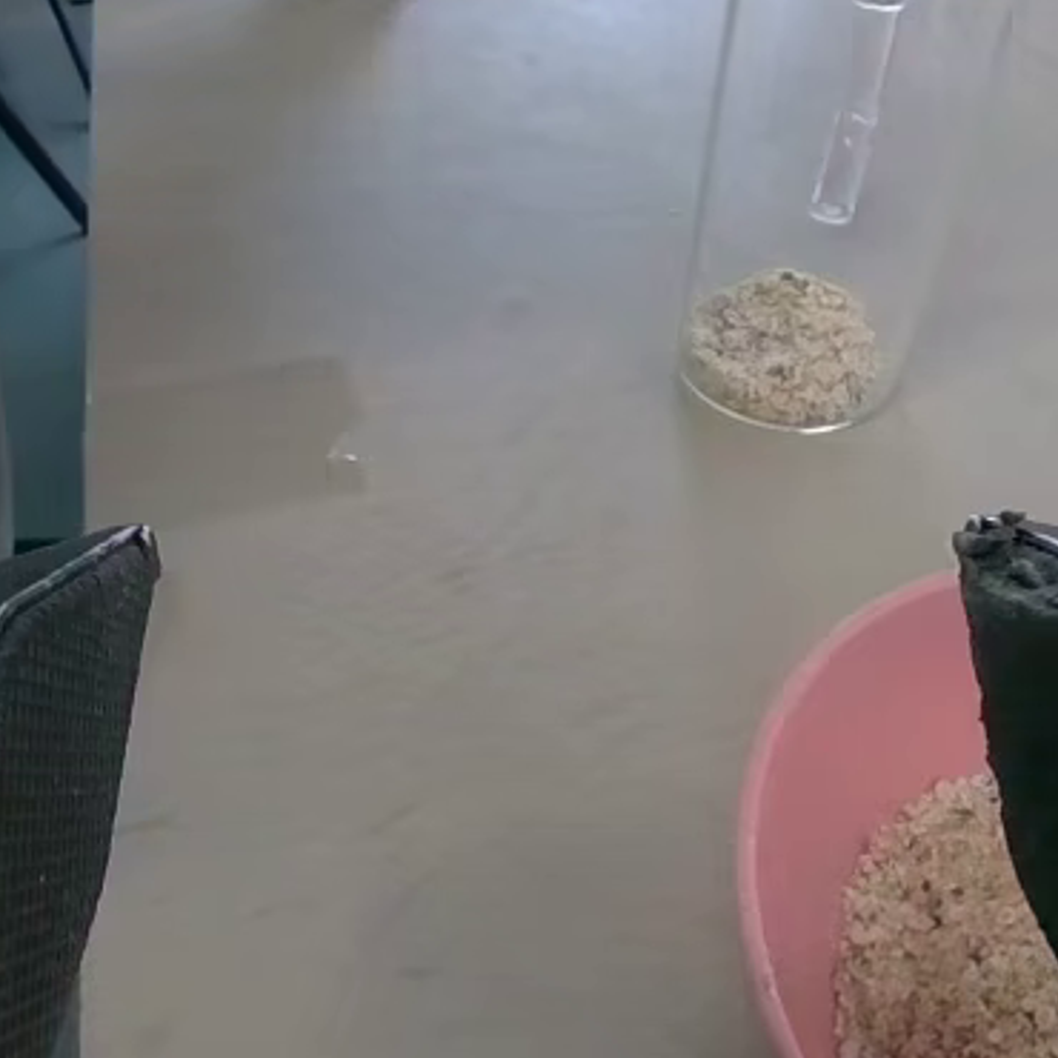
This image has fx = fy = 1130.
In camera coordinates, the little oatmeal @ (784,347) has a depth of 307 mm.
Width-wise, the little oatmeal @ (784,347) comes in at 52 mm.
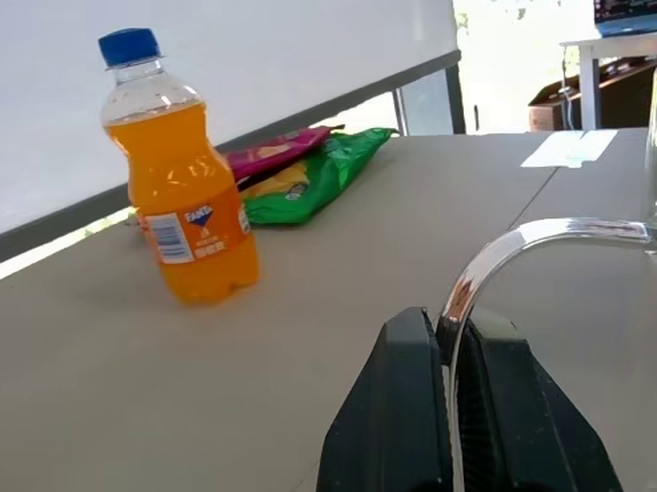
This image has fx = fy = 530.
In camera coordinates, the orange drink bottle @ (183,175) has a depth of 301 mm.
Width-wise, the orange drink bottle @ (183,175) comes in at 53 mm.
